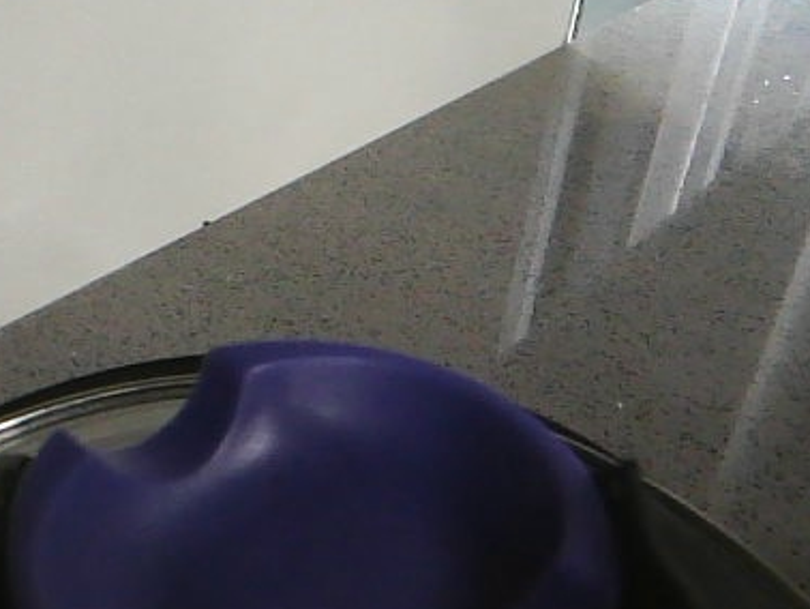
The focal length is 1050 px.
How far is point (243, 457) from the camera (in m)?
0.110
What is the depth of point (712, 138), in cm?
62.1
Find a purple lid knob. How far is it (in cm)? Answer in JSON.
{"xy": [343, 575], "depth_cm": 10.1}
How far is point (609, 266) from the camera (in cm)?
50.3
